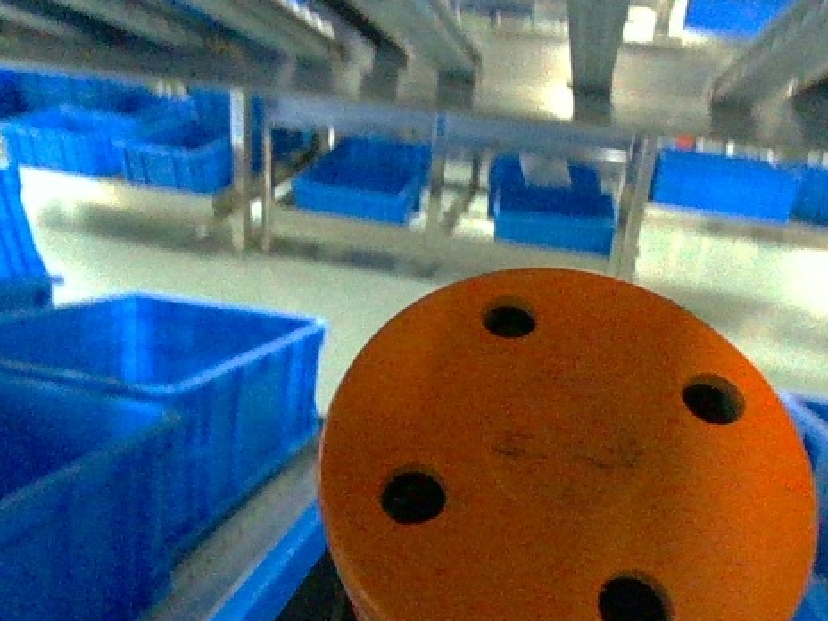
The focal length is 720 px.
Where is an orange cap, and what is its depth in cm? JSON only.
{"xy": [570, 511], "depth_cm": 6.4}
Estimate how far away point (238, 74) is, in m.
0.76
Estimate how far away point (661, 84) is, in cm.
72.6
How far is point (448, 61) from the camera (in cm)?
68.0
